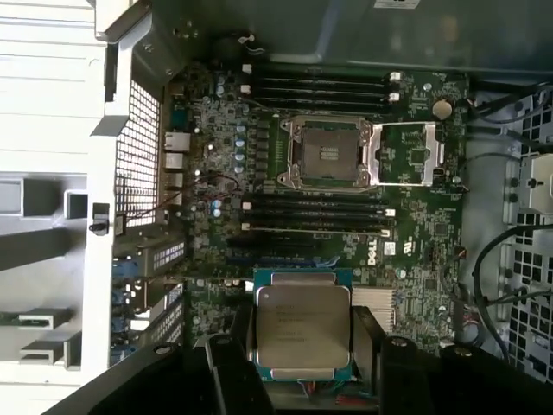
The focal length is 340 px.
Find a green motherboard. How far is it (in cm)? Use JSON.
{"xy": [263, 207], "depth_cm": 34.7}
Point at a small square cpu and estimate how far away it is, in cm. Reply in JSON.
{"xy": [302, 330], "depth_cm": 15.6}
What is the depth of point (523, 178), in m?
0.284
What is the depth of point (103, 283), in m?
0.203
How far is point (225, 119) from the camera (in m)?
0.349
